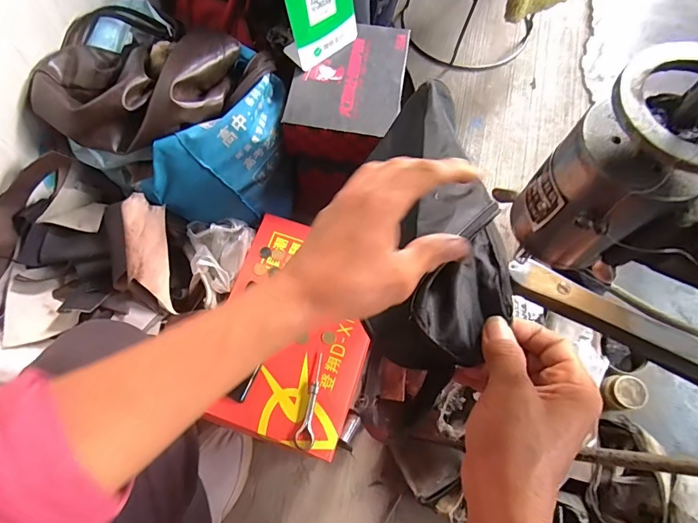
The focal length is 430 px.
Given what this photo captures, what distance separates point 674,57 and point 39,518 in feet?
1.18

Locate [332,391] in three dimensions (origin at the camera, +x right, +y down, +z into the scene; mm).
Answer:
(-27, 182, 610)

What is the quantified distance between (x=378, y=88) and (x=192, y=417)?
540 mm

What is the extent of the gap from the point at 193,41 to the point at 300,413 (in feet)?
1.80

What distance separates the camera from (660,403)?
0.76 metres

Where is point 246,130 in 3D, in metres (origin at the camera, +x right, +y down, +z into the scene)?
(-0.147, -0.185, 0.594)

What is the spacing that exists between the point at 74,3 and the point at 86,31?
0.127 feet

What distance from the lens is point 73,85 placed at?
0.56m

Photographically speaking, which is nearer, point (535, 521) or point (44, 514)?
point (44, 514)

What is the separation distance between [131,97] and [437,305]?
18.89 inches

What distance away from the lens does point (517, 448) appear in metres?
0.26

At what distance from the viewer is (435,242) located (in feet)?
1.00

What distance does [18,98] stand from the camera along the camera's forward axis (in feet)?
1.78

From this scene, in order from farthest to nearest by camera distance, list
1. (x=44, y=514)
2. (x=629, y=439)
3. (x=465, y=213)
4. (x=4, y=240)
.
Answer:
(x=629, y=439) > (x=4, y=240) > (x=465, y=213) > (x=44, y=514)

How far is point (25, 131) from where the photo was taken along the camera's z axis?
0.56 metres

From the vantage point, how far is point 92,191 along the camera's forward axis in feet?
2.27

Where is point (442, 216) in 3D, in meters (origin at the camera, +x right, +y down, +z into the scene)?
(0.075, -0.038, 0.367)

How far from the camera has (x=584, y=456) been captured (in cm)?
51.5

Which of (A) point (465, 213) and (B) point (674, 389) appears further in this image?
(B) point (674, 389)

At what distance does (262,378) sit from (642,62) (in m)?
0.54

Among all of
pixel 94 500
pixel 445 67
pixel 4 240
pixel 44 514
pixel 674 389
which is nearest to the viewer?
pixel 44 514

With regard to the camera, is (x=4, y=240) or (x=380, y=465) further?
(x=380, y=465)

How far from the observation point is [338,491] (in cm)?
67.0
